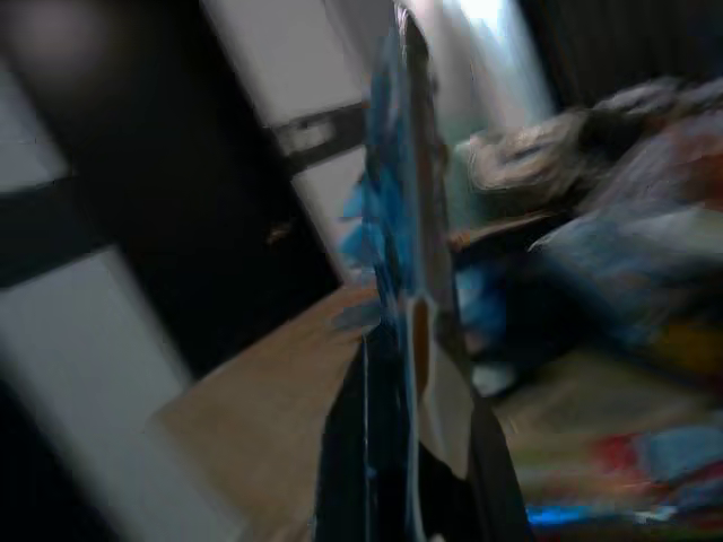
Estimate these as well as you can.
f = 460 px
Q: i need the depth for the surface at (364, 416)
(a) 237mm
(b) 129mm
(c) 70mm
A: (c) 70mm
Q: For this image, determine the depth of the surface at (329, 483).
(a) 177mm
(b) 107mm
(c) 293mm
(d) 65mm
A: (d) 65mm
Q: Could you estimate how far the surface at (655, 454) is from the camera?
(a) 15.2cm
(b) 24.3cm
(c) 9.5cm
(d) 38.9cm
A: (b) 24.3cm
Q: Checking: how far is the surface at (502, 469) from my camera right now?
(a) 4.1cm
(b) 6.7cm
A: (b) 6.7cm
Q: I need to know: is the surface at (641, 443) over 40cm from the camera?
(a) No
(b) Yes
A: (a) No
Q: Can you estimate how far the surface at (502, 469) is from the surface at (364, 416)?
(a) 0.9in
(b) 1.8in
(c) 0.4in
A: (a) 0.9in
